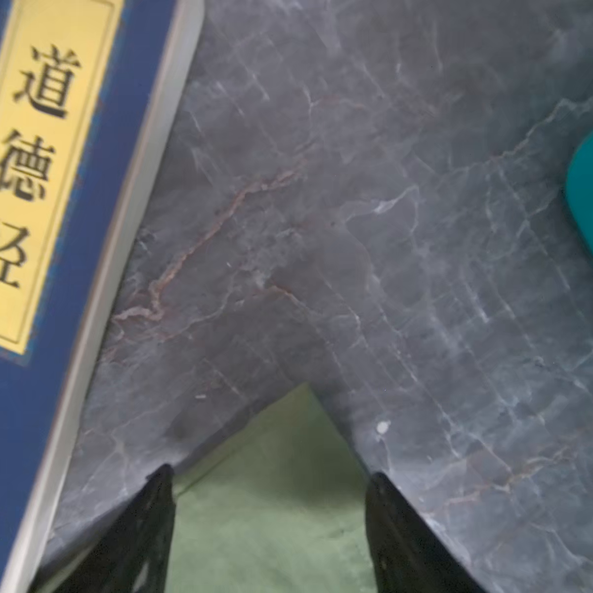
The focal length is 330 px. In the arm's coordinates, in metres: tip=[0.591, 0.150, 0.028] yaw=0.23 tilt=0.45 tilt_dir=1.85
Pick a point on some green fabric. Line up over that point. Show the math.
Green fabric: at (270, 499)
Spot straight below the gripper: (269, 463)
Offset right in the picture ≈ 0.000 m
Offset up in the picture ≈ -0.011 m
Picture right, in the arm's axes = (cos(yaw), sin(yaw)) = (cos(0.23), sin(0.23)) = (0.974, 0.228)
Picture up, in the arm's axes = (-sin(yaw), cos(yaw)) = (-0.228, 0.974)
Move = offset right · picture right + offset up · picture up = 0.000 · (0.974, 0.228) + (-0.011) · (-0.228, 0.974) = (0.003, -0.011) m
New position = tip + move = (0.591, 0.150) + (0.003, -0.011) = (0.594, 0.139) m
Distance to move = √(0.003² + (-0.011)²) = 0.011 m
Lined up before the move (within 0.02 m)? 0.011 < 0.02, so yes
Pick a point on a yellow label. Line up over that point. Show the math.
Yellow label: at (59, 33)
Spot straight below the gripper: (269, 463)
Offset right in the picture ≈ -0.055 m
Offset up in the picture ≈ 0.116 m
Picture right, in the arm's axes = (cos(yaw), sin(yaw)) = (cos(0.23), sin(0.23)) = (0.974, 0.228)
Picture up, in the arm's axes = (-sin(yaw), cos(yaw)) = (-0.228, 0.974)
Move = offset right · picture right + offset up · picture up = -0.055 · (0.974, 0.228) + 0.116 · (-0.228, 0.974) = (-0.080, 0.100) m
New position = tip + move = (0.591, 0.150) + (-0.080, 0.100) = (0.511, 0.250) m
Distance to move = √((-0.080)² + 0.100²) = 0.128 m
Lined up before the move (within 0.02 m)? 0.128 ≥ 0.02, so no
